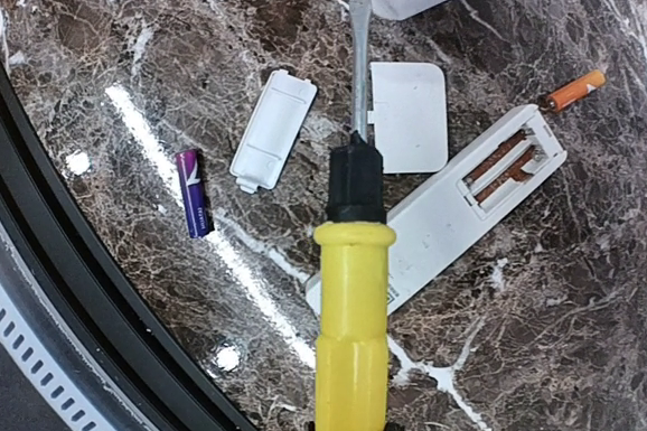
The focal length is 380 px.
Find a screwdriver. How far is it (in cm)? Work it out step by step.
Pixel: (354, 240)
Endpoints: (321, 259), (387, 259)
Size in pixels = 387 - 321 = 66 px
Actual size ~ 1.5 cm
Depth = focal length * actual size / size in pixels = 380 * 1.5 / 66 = 8.6 cm
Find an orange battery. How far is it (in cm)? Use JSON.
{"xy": [585, 85], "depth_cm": 17.1}
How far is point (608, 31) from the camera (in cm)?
17.2
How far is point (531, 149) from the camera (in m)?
0.177
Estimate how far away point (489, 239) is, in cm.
19.8
